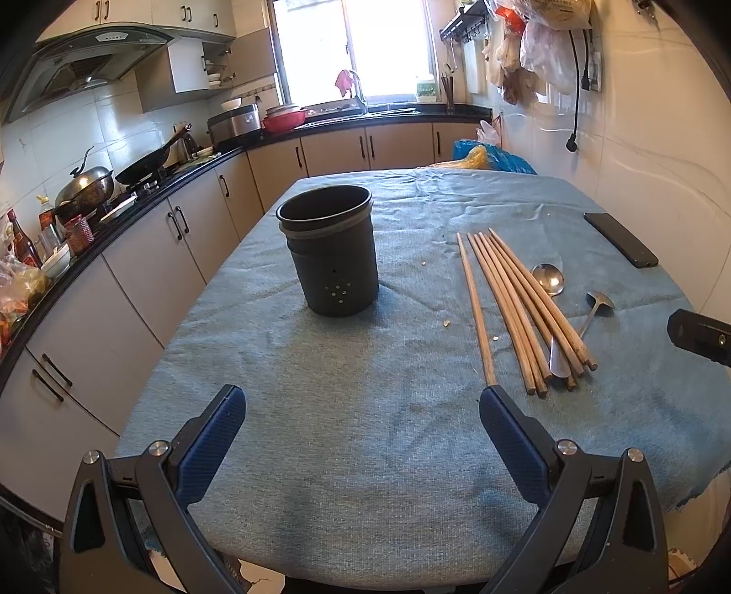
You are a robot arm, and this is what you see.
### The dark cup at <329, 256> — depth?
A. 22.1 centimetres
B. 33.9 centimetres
A. 22.1 centimetres

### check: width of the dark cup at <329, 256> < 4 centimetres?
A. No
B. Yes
A. No

